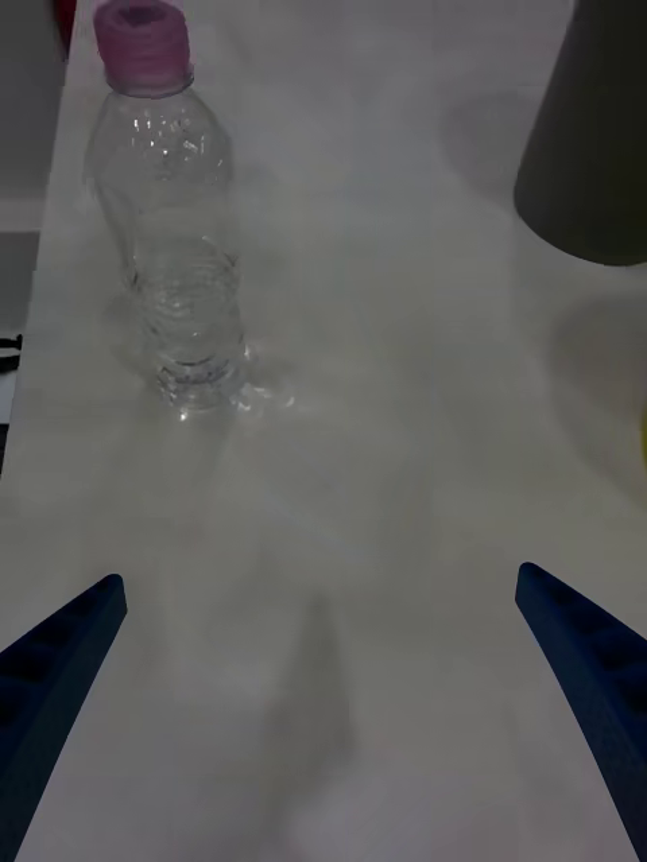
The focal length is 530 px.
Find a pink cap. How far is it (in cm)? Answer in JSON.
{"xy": [134, 46], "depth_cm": 17.9}
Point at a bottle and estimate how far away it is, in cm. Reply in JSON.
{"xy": [161, 171], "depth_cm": 20.9}
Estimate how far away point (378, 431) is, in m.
0.360
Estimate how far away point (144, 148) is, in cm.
20.3
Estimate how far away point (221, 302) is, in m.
0.280
